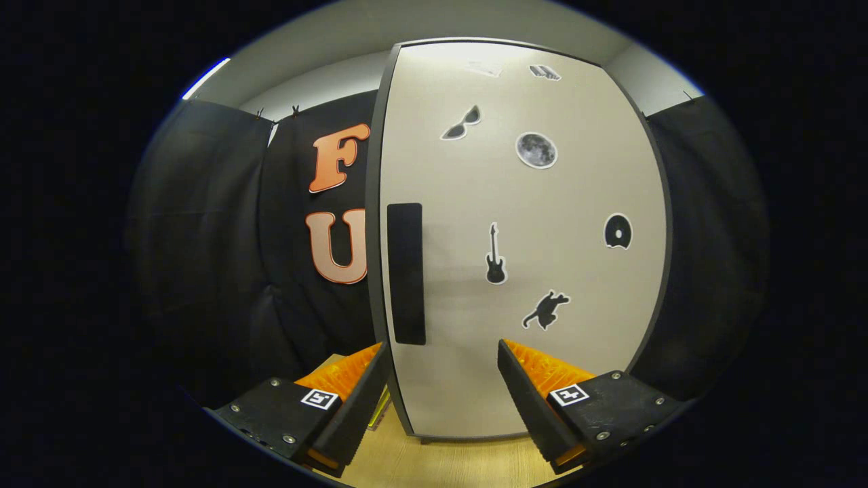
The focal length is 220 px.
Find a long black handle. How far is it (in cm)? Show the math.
Location: (405, 273)
Opposite edges: (389, 274), (422, 273)
Size in the image = √((422 - 389)² + (274 - 273)²) = 33 px
Real size ≈ 2.7 cm
Depth = focal length × real size / size in the image = 220 × 2.7 / 33 = 18.0 cm
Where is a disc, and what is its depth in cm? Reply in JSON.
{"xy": [618, 231], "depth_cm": 17.5}
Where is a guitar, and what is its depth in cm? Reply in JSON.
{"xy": [493, 261], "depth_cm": 19.7}
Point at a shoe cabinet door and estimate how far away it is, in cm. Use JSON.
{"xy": [522, 237], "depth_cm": 19.1}
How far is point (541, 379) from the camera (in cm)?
8.4
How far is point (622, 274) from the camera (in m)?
0.179
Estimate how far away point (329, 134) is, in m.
0.677
